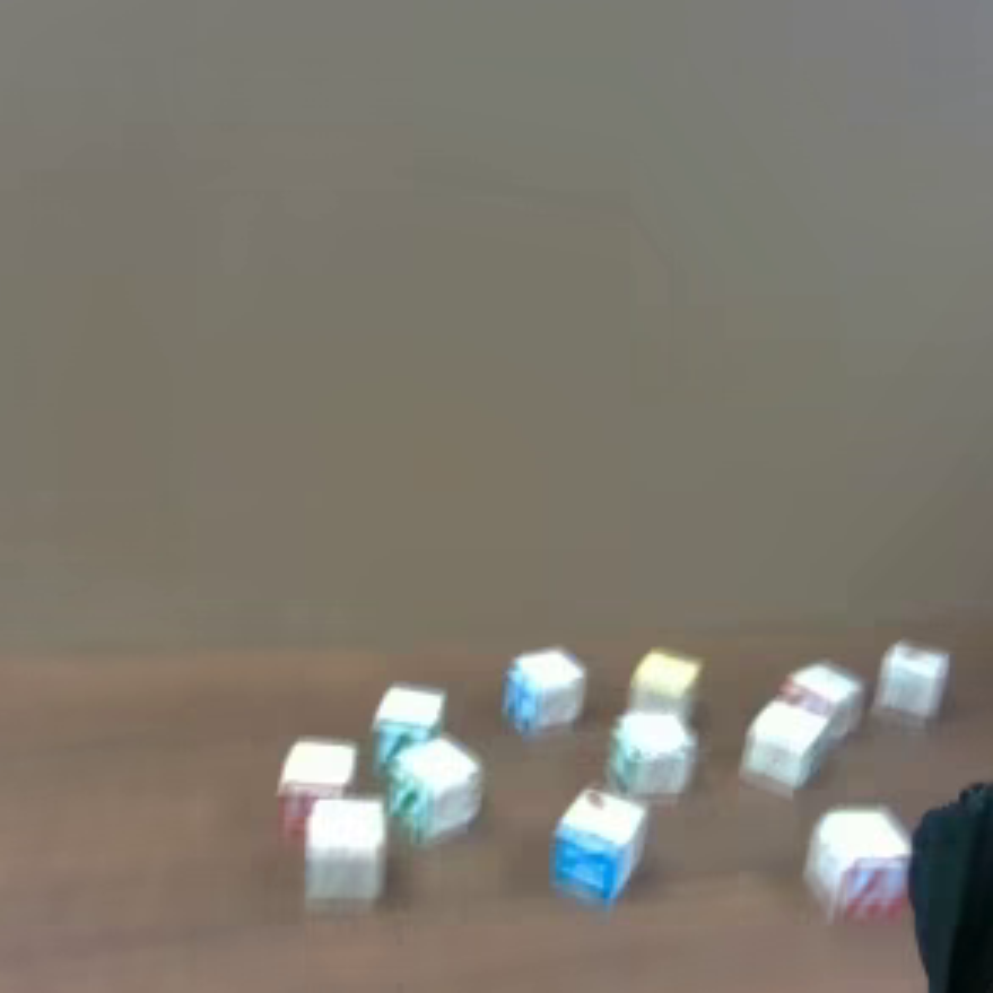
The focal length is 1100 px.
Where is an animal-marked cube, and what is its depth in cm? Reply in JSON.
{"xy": [862, 842], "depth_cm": 47.9}
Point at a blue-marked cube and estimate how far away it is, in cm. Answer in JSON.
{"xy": [543, 682], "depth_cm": 59.4}
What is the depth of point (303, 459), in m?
0.630
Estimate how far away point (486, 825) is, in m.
0.519
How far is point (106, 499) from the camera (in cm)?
61.5
